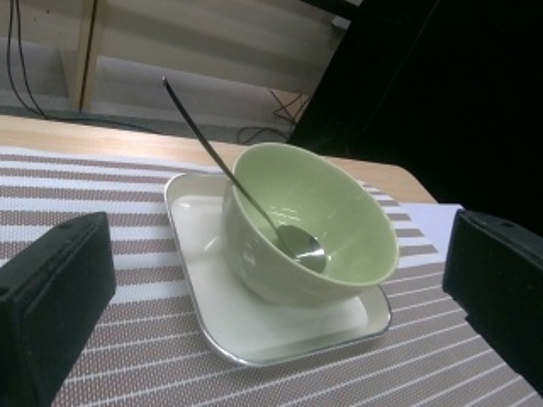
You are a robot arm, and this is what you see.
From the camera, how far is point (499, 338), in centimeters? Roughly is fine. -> It's 8 centimeters away.
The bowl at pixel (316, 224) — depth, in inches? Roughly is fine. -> It's 11 inches away.
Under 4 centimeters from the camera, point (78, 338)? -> no
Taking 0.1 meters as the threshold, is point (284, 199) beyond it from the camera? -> yes
